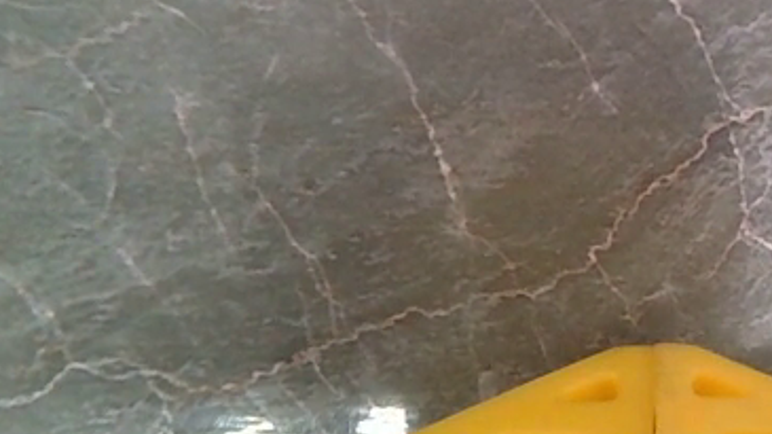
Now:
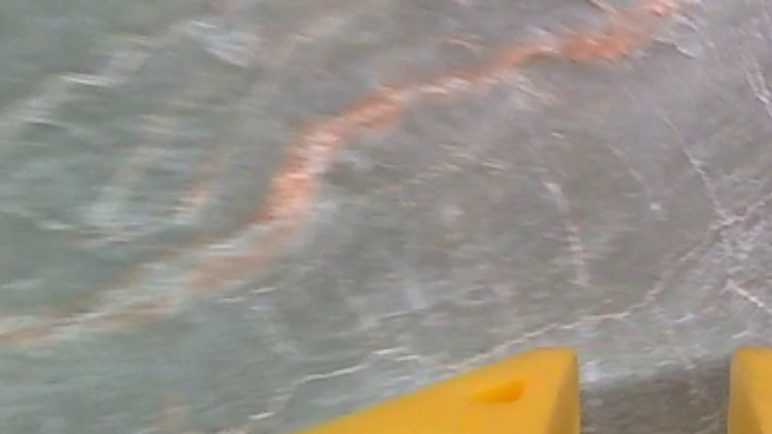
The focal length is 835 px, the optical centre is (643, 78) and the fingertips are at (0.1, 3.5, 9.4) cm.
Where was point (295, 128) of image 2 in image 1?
out of view
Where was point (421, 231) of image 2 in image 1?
[123, 139]
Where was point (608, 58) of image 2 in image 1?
out of view
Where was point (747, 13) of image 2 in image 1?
out of view
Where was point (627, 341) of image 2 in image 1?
[553, 335]
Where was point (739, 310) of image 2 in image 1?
[762, 275]
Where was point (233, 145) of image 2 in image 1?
out of view
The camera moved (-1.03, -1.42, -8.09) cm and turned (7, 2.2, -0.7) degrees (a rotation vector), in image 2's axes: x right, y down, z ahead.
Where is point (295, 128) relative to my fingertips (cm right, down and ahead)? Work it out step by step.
Match in image 1: out of view, so can't triangulate
Estimated depth ≈ 14.8 cm
Right of the camera = (x − centre x) × depth / focal length = (295 − 643) × 14.8 / 835 = -6.2 cm
Down from the camera = (y − centre y) × depth / focal length = (128 − 78) × 14.8 / 835 = 0.9 cm
Offset = (right, down, depth) − fingertips = (-6.2, 0.9, 14.8) − (0.1, 3.5, 9.4) = (-6.3, -2.6, 5.4) cm
Is that point where the fingertips would close? no
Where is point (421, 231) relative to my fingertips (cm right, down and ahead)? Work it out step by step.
Match in image 1: (123, 139)
Lens distortion: small
Corrected for the turn = (123, 139) rotated by (-7, -2.2, 0.7) degrees = (67, 239)
Shift in x = 67 − 421 = -354 px
Pixels from centre = 67 − 643 = -576 px
Depth = (focal length × move right − pixels from centre × move ahead) / shift = (835 × (-1.03) − (-576) × (-8.09)) / (-354) = (-860.05 − 4659.84) / (-354) = -5519.89 / (-354) = 15.6 cm
Right of the camera = (x − centre x) × depth / focal length = (421 − 643) × 15.6 / 835 = -4.1 cm
Down from the camera = (y − centre y) × depth / focal length = (231 − 78) × 15.6 / 835 = 2.9 cm
Offset = (right, down, depth) − fingertips = (-4.1, 2.9, 15.6) − (0.1, 3.5, 9.4) = (-4.2, -0.6, 6.2) cm
Is that point where the fingertips would close? no
